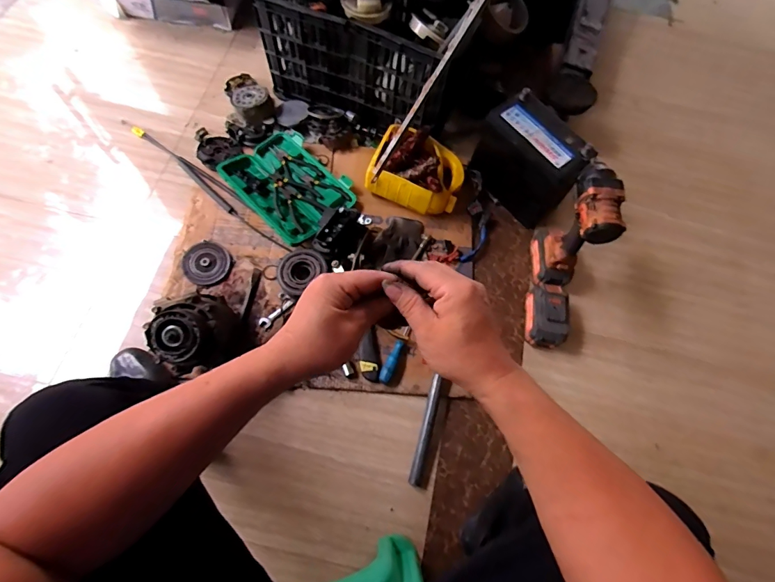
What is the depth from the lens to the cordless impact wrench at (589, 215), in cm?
85.6
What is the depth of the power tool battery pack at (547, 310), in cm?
90.7
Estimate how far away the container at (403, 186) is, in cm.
97.3
